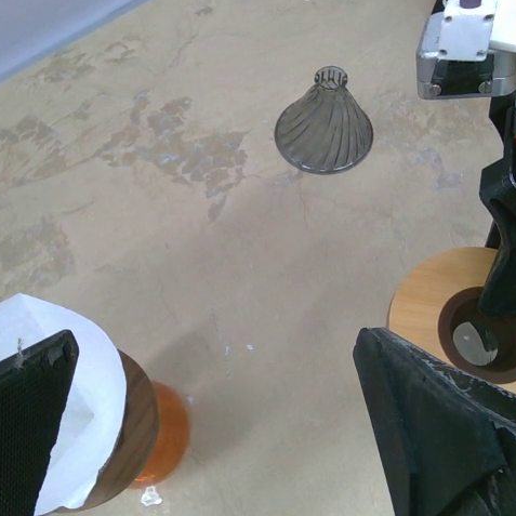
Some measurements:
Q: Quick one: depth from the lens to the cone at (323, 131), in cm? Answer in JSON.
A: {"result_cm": 50.1}
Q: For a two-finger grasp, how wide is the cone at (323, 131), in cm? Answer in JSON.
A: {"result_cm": 9.4}
